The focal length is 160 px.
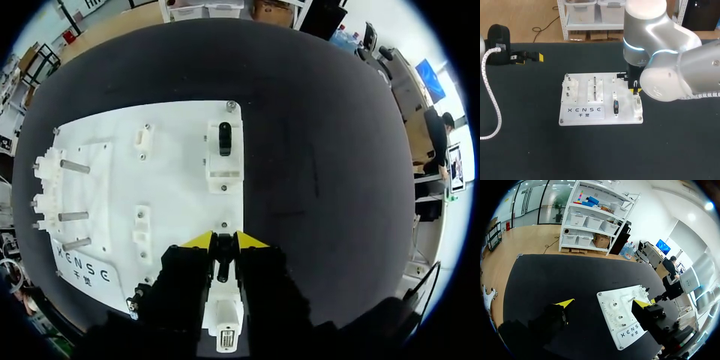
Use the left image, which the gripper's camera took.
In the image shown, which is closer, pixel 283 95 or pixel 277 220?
pixel 277 220

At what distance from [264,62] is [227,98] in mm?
88

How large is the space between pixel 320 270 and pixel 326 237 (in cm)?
4.3

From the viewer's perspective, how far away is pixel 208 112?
0.147m

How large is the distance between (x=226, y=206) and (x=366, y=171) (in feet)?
0.671

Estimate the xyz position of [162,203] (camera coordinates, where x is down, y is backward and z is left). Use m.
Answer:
(0.026, -0.132, 0.062)

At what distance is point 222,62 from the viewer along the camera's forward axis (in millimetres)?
168

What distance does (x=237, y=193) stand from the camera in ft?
0.453

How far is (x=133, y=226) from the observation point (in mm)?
127

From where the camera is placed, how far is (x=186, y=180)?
137 mm

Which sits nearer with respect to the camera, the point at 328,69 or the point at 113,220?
the point at 113,220

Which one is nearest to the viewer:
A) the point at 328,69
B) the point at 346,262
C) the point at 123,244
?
the point at 123,244

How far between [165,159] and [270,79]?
0.510 ft

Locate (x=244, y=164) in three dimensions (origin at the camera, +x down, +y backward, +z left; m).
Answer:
(-0.011, -0.152, -0.012)

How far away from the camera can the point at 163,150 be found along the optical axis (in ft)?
0.455

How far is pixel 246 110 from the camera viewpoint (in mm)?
160

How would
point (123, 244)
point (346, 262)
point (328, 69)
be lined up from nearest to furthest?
point (123, 244), point (346, 262), point (328, 69)

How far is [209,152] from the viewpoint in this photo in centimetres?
12.2

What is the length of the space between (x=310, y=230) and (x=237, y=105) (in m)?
0.151

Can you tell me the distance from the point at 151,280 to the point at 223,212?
108 mm

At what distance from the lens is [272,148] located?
0.157 m

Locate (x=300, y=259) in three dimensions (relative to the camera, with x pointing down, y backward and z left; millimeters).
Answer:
(91, -143, -76)
